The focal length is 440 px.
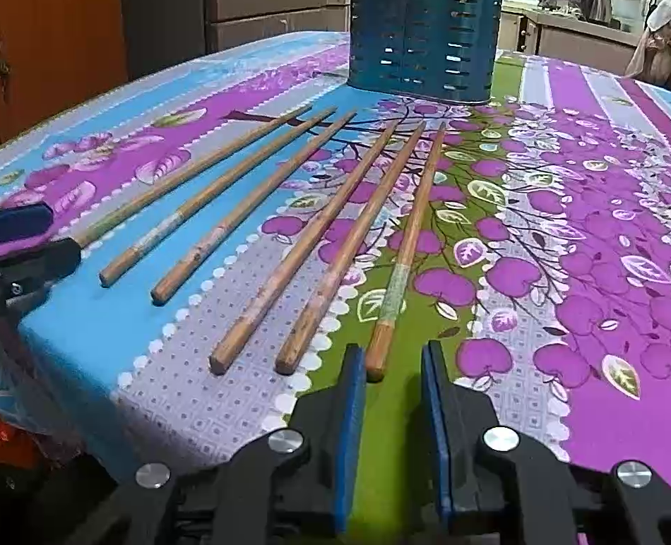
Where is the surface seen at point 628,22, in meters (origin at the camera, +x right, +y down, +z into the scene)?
(1.515, -1.336, 1.621)

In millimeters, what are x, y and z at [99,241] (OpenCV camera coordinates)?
(-123, -14, 200)

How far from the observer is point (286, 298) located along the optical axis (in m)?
0.163

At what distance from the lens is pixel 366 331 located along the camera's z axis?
14.9 centimetres

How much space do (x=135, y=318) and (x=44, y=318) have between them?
49 mm

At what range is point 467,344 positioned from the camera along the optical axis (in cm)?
14.1

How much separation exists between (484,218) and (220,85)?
1.184ft

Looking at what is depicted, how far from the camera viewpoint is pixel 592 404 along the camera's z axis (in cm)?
11.6

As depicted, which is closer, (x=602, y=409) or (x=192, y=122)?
(x=602, y=409)

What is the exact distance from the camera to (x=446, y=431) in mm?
80

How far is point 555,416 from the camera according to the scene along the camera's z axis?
0.114 metres

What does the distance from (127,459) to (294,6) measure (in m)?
1.303

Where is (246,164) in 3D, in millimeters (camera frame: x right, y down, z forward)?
(-54, -63, 251)

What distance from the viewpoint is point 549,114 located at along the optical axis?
1.144 ft

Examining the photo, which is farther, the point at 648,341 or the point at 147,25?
the point at 147,25

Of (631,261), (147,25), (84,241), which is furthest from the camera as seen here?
(147,25)

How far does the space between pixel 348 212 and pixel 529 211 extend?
0.095 meters

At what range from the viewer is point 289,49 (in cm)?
62.7

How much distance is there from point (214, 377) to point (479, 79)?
13.38 inches

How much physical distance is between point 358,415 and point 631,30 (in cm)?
249.9

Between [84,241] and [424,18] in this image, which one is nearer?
[84,241]

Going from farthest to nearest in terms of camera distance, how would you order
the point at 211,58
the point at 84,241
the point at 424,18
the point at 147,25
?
the point at 147,25, the point at 211,58, the point at 424,18, the point at 84,241

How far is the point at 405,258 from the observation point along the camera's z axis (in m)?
0.180
